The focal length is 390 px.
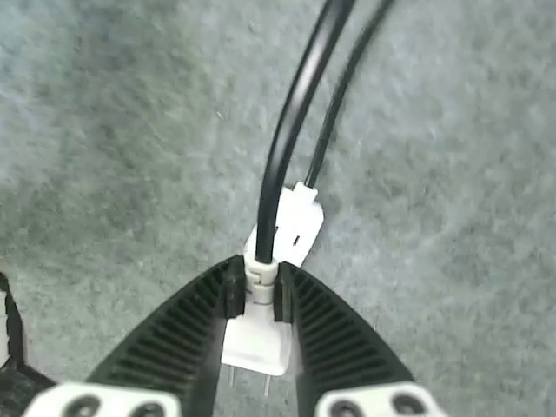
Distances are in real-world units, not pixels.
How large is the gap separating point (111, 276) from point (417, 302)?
0.182m

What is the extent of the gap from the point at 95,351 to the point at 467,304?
23.1 cm

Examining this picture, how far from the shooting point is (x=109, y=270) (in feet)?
0.748

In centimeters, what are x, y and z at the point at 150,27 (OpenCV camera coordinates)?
(-6.5, -8.7, 18.8)

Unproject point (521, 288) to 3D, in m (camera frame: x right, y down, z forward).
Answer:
(0.140, 0.048, 0.234)

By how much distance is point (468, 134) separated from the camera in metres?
0.205

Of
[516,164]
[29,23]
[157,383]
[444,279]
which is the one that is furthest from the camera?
[444,279]

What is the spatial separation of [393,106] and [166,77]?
116 mm

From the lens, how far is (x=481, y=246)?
0.226 m

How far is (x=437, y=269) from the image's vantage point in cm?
23.0

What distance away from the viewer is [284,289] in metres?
0.117

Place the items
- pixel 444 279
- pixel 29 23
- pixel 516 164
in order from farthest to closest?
pixel 444 279 > pixel 516 164 > pixel 29 23

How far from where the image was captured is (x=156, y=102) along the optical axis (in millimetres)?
199

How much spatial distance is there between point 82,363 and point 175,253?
0.326ft

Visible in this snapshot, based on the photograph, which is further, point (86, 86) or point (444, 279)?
point (444, 279)

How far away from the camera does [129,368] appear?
3.22 inches

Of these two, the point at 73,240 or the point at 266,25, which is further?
the point at 73,240

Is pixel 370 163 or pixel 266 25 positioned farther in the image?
pixel 370 163

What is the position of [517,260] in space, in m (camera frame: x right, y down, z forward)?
(0.134, 0.030, 0.228)

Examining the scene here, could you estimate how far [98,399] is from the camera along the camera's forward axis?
0.071 m

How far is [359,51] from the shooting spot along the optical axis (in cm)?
19.2

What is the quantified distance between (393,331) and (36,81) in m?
0.241

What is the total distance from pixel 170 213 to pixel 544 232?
0.211 meters
